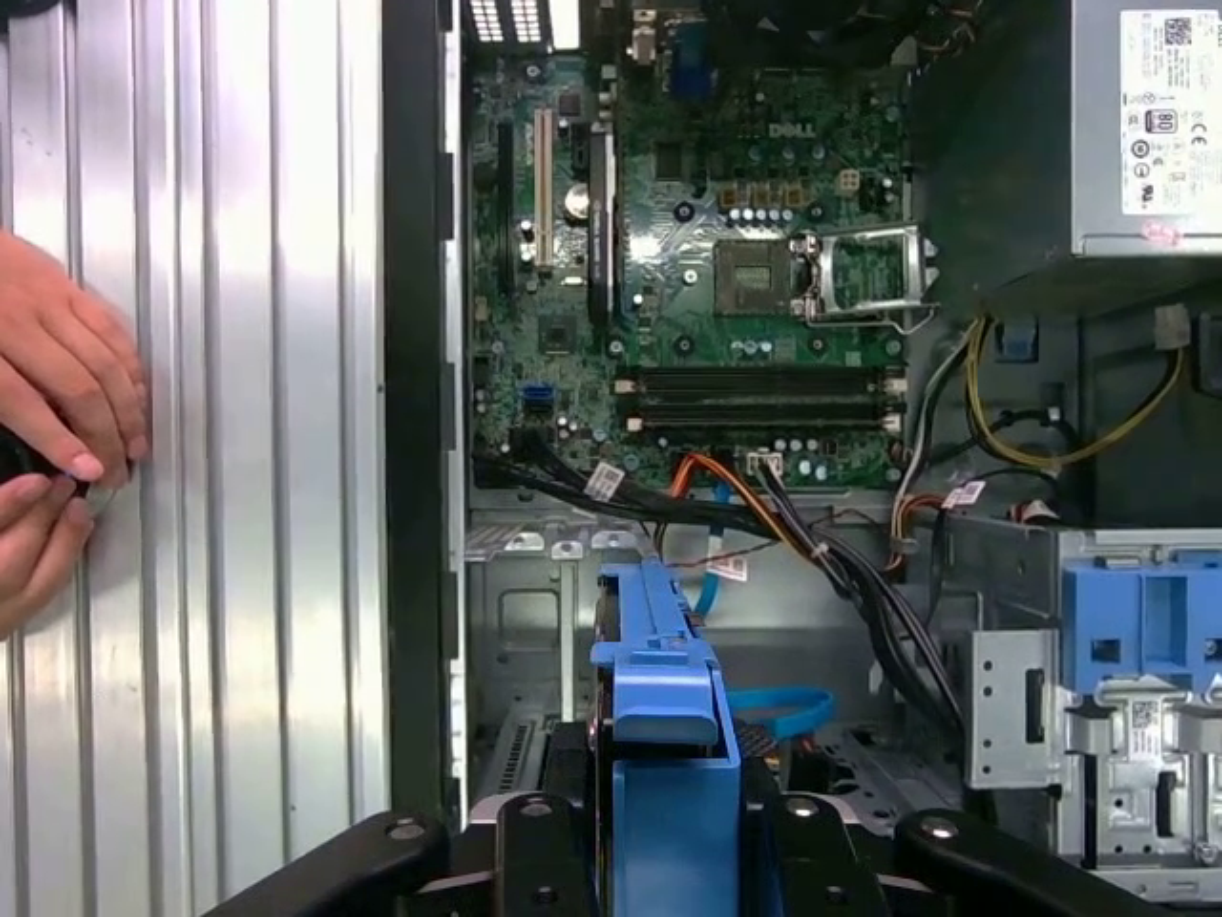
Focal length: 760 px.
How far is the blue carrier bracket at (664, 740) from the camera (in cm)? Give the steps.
Actual size: about 2.1 cm
Opposite edges: (614, 744), (732, 735)
Size in the image = sqrt((732 - 614)^2 + (744 - 735)^2) = 118 px
Distance = focal length * actual size / size in the image = 760 * 2.1 / 118 = 13.5 cm
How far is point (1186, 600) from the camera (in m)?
0.275
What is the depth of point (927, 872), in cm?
10.6
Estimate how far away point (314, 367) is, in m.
0.444
